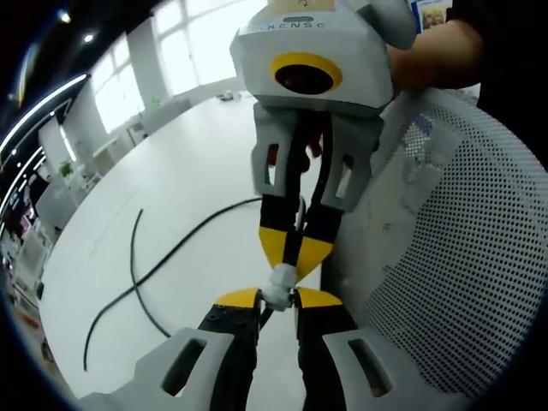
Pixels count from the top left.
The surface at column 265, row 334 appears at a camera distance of 6.8 inches.
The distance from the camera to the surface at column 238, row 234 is 11.3 inches.
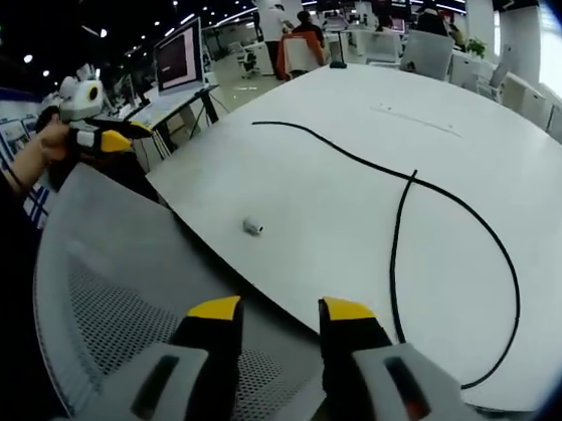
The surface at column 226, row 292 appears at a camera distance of 11.2 inches.
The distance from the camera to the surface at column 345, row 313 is 3.3 inches.
